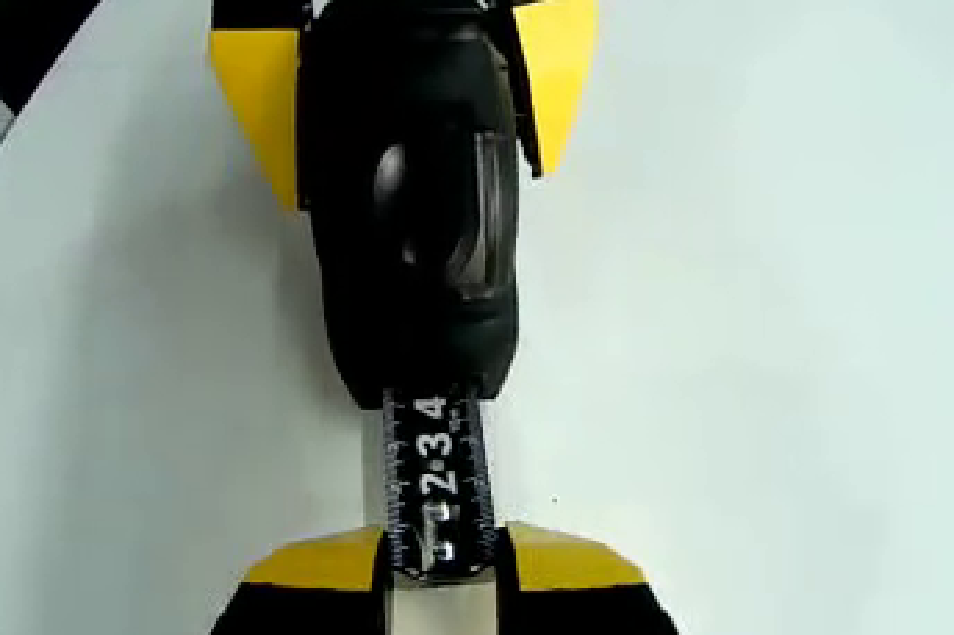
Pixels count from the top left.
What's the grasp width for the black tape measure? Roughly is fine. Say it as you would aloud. two centimetres
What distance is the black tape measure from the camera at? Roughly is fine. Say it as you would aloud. twelve centimetres
